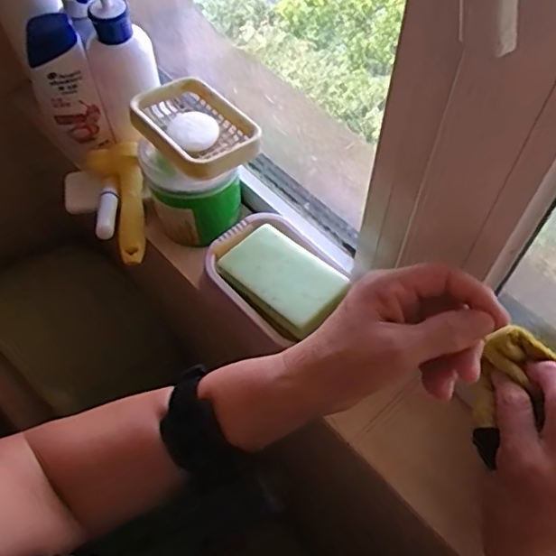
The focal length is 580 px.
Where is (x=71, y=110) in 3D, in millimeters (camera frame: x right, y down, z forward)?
(-217, -176, 613)

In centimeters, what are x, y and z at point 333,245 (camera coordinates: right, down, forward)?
(5.6, -3.2, 58.3)

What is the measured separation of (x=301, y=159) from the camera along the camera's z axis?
1.790 ft

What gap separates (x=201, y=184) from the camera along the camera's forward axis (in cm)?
52.8

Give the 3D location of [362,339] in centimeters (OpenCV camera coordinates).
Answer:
(4.9, 3.6, 33.8)

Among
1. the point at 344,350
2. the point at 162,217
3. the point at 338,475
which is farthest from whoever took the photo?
the point at 338,475

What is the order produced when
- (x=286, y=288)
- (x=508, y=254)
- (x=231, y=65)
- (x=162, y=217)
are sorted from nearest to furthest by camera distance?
(x=508, y=254) < (x=286, y=288) < (x=162, y=217) < (x=231, y=65)

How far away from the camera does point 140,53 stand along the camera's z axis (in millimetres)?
575

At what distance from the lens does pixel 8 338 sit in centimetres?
81.3

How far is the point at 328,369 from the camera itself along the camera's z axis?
0.34 meters

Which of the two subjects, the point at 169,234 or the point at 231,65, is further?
the point at 231,65

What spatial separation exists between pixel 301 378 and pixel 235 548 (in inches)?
42.88

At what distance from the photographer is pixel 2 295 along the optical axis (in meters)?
0.80

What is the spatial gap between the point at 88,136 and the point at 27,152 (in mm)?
157

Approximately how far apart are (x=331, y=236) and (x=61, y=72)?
312mm

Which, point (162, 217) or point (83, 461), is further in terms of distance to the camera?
point (162, 217)

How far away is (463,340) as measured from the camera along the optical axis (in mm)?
336

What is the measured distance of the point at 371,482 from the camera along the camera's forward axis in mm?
1257

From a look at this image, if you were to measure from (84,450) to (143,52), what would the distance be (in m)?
0.39

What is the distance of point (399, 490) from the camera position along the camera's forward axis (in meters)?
0.49

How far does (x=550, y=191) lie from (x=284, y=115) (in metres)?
0.26

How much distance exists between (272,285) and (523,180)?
25.1 centimetres

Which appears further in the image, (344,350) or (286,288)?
(286,288)
